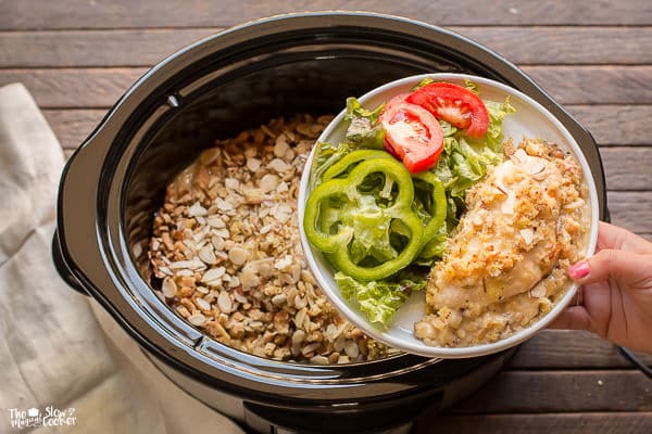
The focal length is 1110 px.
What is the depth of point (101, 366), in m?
0.895
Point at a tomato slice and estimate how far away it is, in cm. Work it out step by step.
Location: (453, 106)
Edge pixels: (417, 89), (488, 123)
Span in the image = √((488 - 417)² + (123 - 89)²) = 79 px
Physical span ≈ 5.4 cm
Depth = focal length · physical span / span in the image = 1110 · 5.4 / 79 = 75.9 cm
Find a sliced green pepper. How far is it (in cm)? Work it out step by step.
Location: (364, 217)
Edge pixels: (355, 278), (373, 151)
Span in the image = √((373 - 355)² + (278 - 151)²) = 128 px
Physical span ≈ 8.6 cm
Depth = focal length · physical span / span in the image = 1110 · 8.6 / 128 = 74.6 cm
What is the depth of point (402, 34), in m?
0.855
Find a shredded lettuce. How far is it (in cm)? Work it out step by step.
Location: (372, 228)
Edge pixels: (354, 304), (472, 83)
Span in the image = √((472 - 354)² + (304 - 83)²) = 251 px
Physical span ≈ 17.0 cm
Depth = focal length · physical span / span in the image = 1110 · 17.0 / 251 = 75.2 cm
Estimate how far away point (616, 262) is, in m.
0.752
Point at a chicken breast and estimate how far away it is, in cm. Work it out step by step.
Location: (508, 249)
Edge pixels: (449, 344), (564, 155)
Span in the image = √((564 - 449)² + (344 - 155)²) = 221 px
Physical span ≈ 14.5 cm
Depth = focal length · physical span / span in the image = 1110 · 14.5 / 221 = 72.8 cm
